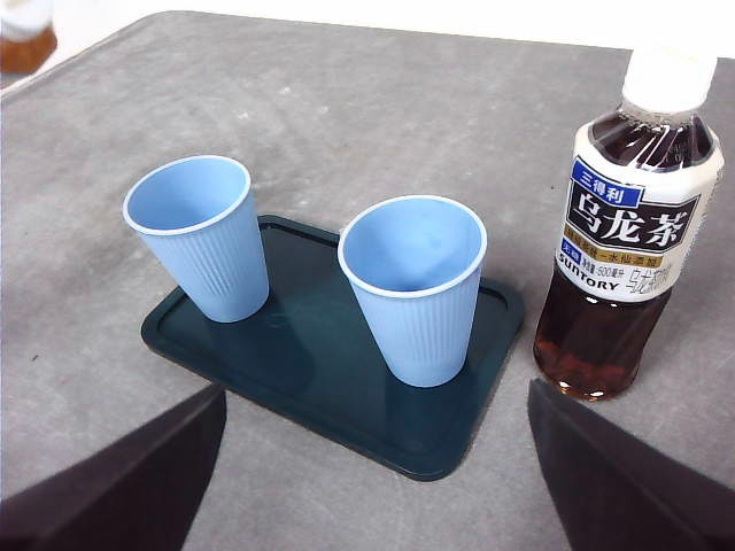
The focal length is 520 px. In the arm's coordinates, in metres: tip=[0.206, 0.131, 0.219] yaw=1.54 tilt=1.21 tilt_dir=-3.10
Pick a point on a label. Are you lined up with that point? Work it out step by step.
Label: at (632, 218)
Where the gripper would land if lowered vertically: below the image
Offset right in the image ≈ 0.103 m
Offset up in the image ≈ 0.109 m
Image right, in the arm's axes = (cos(yaw), sin(yaw)) = (cos(1.54), sin(1.54)) = (0.031, 1.000)
Image up, in the arm's axes = (-sin(yaw), cos(yaw)) = (-1.000, 0.031)
Move = offset right · image right + offset up · image up = 0.103 · (0.031, 1.000) + 0.109 · (-1.000, 0.031) = (-0.106, 0.106) m
Goal = tip + move = (0.206, 0.131) + (-0.106, 0.106) = (0.100, 0.237) m
Distance to move = √((-0.106)² + 0.106²) = 0.150 m
Lined up (within 0.02 m)? 0.150 ≥ 0.02, so no
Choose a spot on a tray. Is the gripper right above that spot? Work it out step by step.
Tray: at (304, 358)
Where the gripper would land if lowered vertically: below the image
Offset right in the image ≈ -0.082 m
Offset up in the image ≈ 0.159 m
Image right, in the arm's axes = (cos(yaw), sin(yaw)) = (cos(1.54), sin(1.54)) = (0.031, 1.000)
Image up, in the arm's axes = (-sin(yaw), cos(yaw)) = (-1.000, 0.031)
Move = offset right · image right + offset up · image up = -0.082 · (0.031, 1.000) + 0.159 · (-1.000, 0.031) = (-0.162, -0.077) m
Goal = tip + move = (0.206, 0.131) + (-0.162, -0.077) = (0.044, 0.054) m
Distance to move = √((-0.162)² + (-0.077)²) = 0.179 m
Lined up (within 0.02 m)? 0.179 ≥ 0.02, so no
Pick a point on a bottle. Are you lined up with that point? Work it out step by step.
Bottle: at (647, 165)
Where the gripper would land if lowered vertically: below the image
Offset right in the image ≈ 0.107 m
Offset up in the image ≈ 0.114 m
Image right, in the arm's axes = (cos(yaw), sin(yaw)) = (cos(1.54), sin(1.54)) = (0.031, 1.000)
Image up, in the arm's axes = (-sin(yaw), cos(yaw)) = (-1.000, 0.031)
Move = offset right · image right + offset up · image up = 0.107 · (0.031, 1.000) + 0.114 · (-1.000, 0.031) = (-0.111, 0.111) m
Goal = tip + move = (0.206, 0.131) + (-0.111, 0.111) = (0.095, 0.242) m
Distance to move = √((-0.111)² + 0.111²) = 0.157 m
Lined up (within 0.02 m)? 0.157 ≥ 0.02, so no
